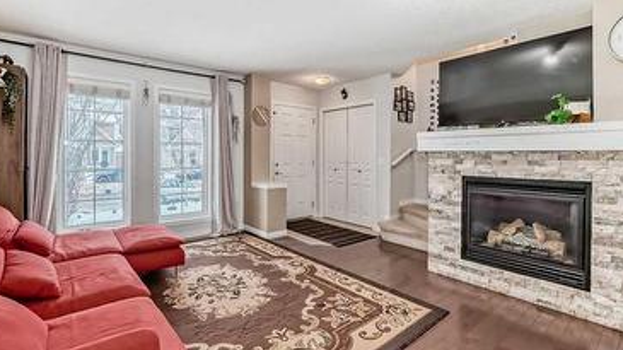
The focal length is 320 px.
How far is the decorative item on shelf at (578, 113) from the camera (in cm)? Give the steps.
Endpoints: (567, 106), (590, 106)
Physical size ~ 17.2 cm
Size in the image = 590 - 567 = 23 px
Depth = focal length * physical size / size in the image = 320 * 17.2 / 23 = 239.3 cm
